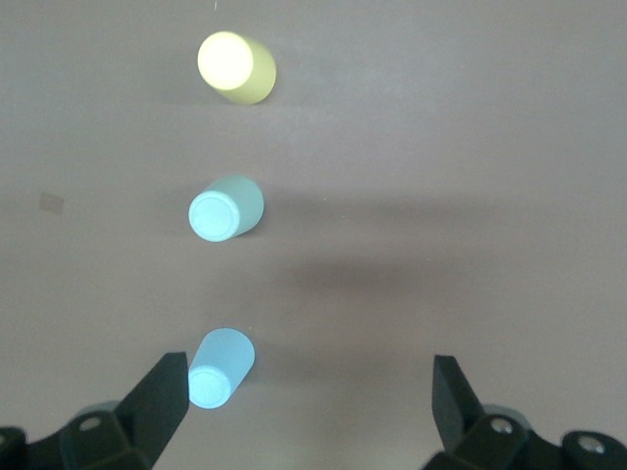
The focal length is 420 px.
### The light blue tumbler near x=224, y=359 sideways from the fingers: how far, in centimetres? Answer in a sentence.
My estimate is 13.0 cm to the left.

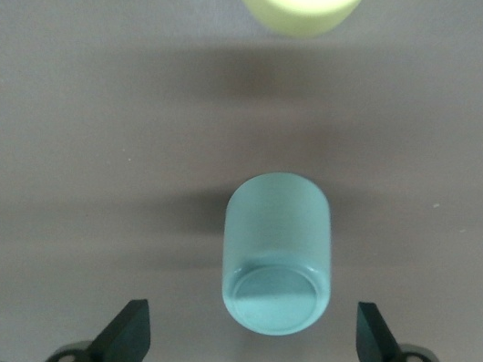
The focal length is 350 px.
### The light blue tumbler near x=276, y=240 sideways from the fingers: how far, in centimetres? Answer in a sentence.
My estimate is 0.9 cm to the right.

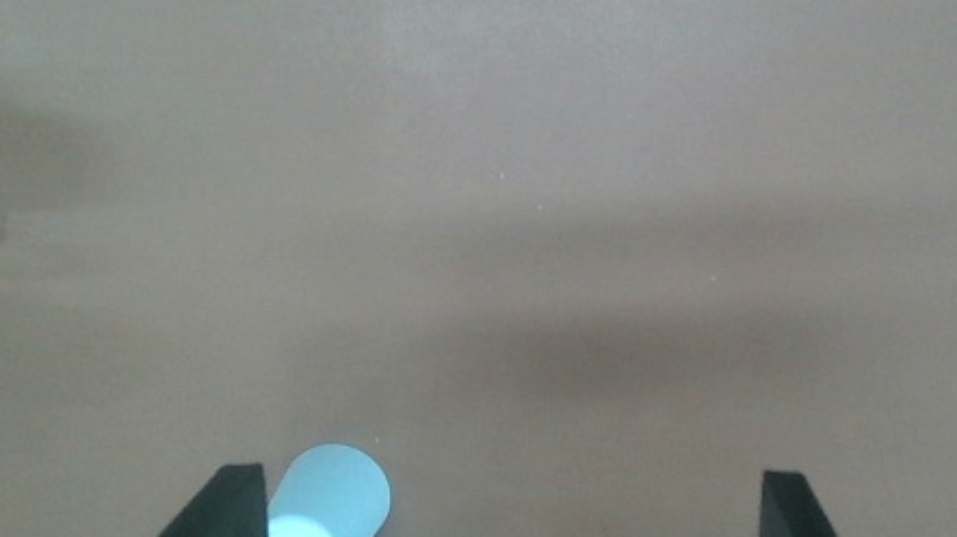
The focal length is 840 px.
### The light blue tumbler near x=328, y=509 sideways from the fingers: how far, in centimetres? Answer in a sentence.
My estimate is 13.9 cm to the left.

